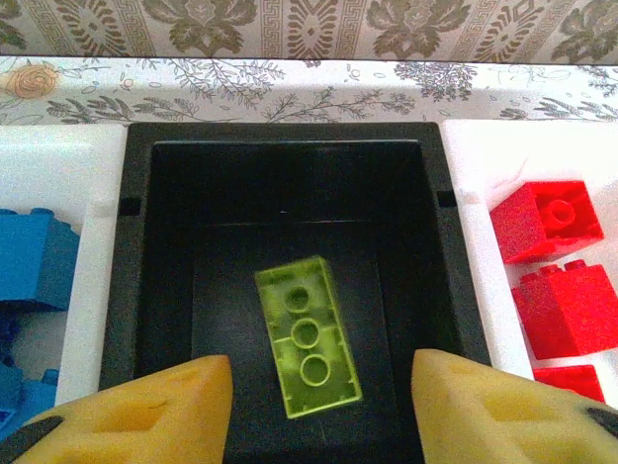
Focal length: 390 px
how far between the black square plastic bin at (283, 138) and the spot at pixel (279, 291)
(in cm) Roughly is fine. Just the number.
7

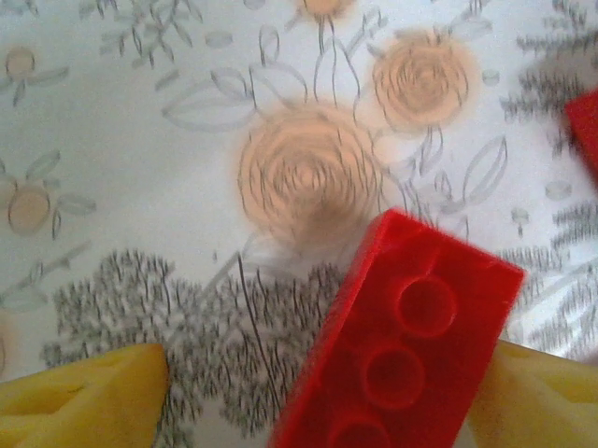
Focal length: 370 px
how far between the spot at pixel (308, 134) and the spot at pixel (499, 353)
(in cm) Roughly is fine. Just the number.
7

